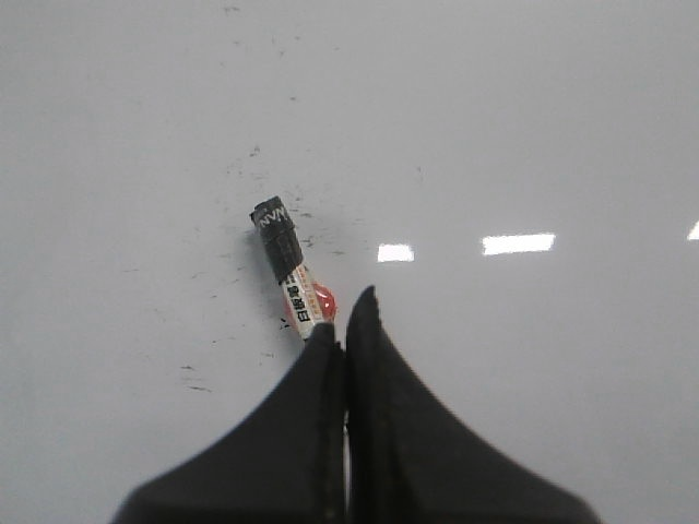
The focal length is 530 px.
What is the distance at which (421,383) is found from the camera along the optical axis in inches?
3.70

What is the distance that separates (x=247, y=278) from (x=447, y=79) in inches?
6.88

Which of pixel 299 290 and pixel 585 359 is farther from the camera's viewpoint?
pixel 585 359

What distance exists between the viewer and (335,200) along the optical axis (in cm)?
32.9

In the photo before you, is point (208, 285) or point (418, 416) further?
point (208, 285)

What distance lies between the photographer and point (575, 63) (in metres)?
0.337

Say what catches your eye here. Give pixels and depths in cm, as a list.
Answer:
- marker (291,268): 29.8 cm

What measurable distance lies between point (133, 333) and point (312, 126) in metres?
0.165

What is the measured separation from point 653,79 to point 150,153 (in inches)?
12.43

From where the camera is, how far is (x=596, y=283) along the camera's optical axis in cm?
32.6

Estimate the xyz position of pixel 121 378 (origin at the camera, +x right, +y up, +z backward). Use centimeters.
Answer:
(-13.5, -8.3, -31.8)

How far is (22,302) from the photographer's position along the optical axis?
1.056 ft

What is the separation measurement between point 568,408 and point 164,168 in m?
0.282

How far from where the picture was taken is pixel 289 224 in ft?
0.999

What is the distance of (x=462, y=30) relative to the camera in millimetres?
337

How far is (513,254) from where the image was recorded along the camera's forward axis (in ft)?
1.075

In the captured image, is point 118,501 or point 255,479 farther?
point 118,501

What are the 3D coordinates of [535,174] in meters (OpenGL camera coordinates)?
(0.114, 0.039, -0.332)
